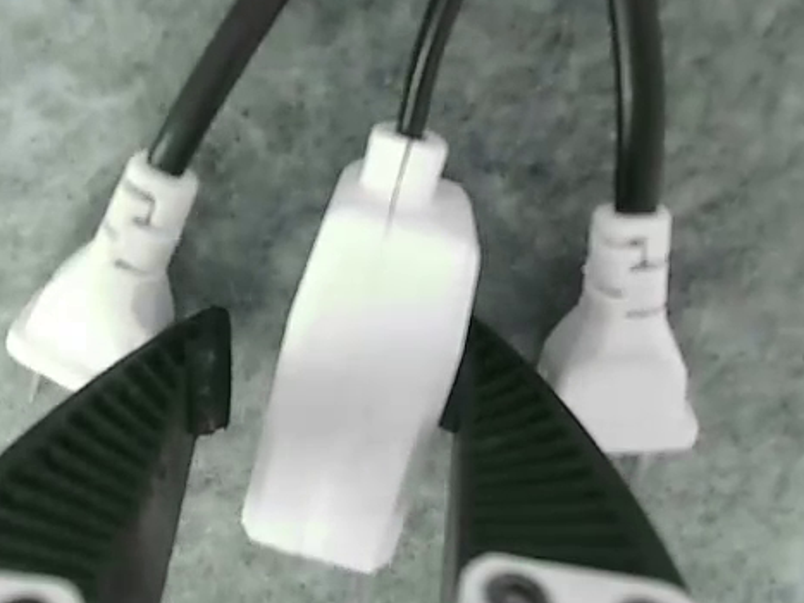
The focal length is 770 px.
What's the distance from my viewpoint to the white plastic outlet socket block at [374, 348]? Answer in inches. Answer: It's about 4.1 in away.
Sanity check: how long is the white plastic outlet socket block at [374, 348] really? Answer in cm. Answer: It's about 6.4 cm long.
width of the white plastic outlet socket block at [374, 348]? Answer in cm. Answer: Close to 2.4 cm.
